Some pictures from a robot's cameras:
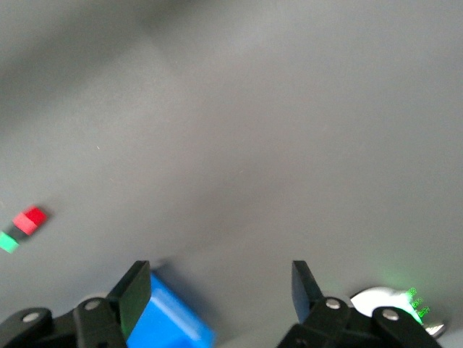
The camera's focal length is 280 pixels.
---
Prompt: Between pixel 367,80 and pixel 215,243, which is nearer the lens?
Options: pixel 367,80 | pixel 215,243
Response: pixel 367,80

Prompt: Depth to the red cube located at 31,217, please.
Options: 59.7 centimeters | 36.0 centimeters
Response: 59.7 centimeters

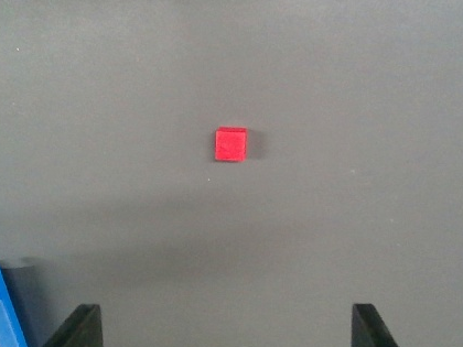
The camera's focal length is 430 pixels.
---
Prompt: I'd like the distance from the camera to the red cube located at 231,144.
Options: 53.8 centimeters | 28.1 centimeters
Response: 53.8 centimeters

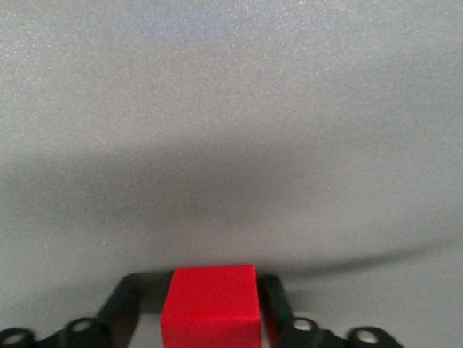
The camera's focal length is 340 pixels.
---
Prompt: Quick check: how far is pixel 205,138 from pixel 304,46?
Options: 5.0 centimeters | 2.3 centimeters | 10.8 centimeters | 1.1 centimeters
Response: 5.0 centimeters

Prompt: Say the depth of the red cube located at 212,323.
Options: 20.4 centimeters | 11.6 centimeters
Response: 11.6 centimeters

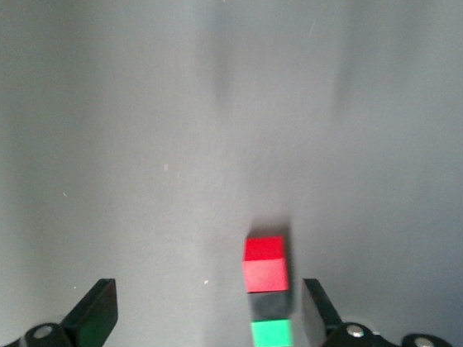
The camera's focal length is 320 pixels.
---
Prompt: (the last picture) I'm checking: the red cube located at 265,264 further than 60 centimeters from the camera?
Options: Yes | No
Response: No

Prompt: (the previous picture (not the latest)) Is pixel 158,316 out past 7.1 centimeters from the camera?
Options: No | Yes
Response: Yes

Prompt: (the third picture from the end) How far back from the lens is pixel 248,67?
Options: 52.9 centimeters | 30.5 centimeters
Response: 52.9 centimeters

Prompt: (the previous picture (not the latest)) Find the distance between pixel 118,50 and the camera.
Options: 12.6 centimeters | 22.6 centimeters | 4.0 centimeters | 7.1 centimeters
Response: 12.6 centimeters

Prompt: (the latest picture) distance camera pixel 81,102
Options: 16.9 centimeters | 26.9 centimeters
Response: 26.9 centimeters

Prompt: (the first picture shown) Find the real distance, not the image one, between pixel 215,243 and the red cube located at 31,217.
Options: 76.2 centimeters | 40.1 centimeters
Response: 40.1 centimeters

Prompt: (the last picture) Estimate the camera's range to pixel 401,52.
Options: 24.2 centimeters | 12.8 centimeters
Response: 24.2 centimeters

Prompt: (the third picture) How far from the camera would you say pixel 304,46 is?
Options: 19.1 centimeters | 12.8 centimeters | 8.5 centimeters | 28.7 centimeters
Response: 12.8 centimeters

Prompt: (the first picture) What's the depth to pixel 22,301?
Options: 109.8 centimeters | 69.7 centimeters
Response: 69.7 centimeters

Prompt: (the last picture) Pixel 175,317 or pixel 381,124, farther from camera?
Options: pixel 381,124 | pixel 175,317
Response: pixel 175,317

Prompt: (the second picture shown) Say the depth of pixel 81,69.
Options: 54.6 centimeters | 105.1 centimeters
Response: 54.6 centimeters

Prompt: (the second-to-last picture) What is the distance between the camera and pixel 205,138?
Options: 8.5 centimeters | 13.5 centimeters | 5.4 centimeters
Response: 13.5 centimeters

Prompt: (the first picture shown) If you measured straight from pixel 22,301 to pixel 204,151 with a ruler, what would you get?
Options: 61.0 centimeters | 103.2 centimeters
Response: 61.0 centimeters

